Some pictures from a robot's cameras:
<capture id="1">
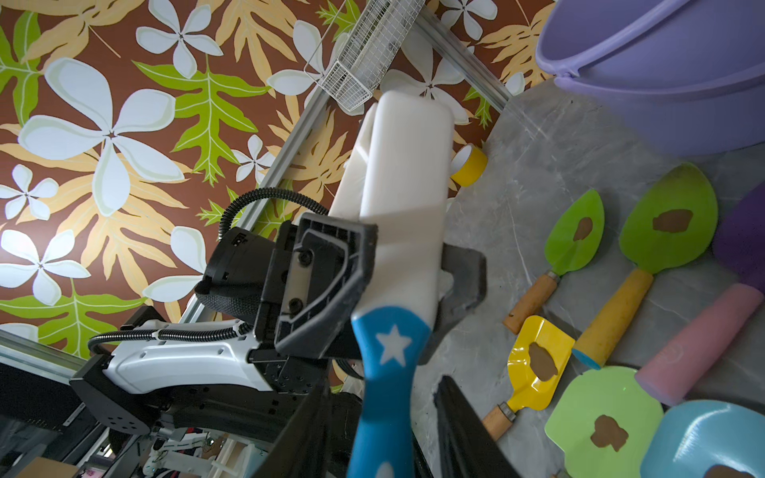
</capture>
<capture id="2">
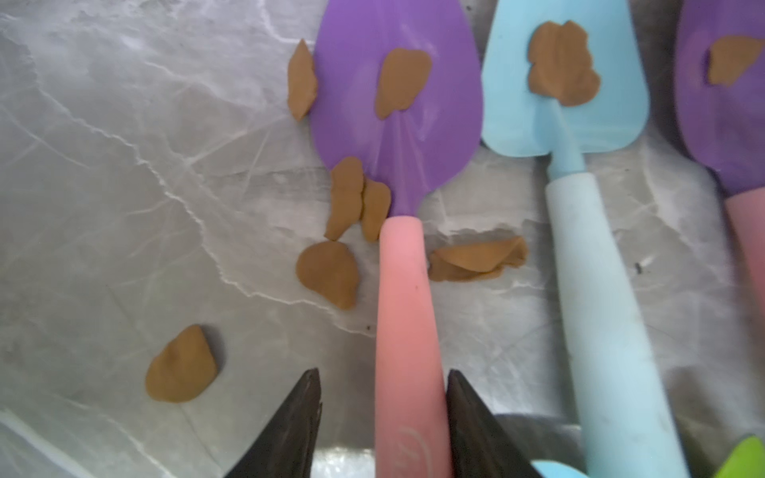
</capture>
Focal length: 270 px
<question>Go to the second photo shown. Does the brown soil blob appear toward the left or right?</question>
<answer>Right.</answer>
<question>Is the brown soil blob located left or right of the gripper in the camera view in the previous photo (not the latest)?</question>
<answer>Right.</answer>
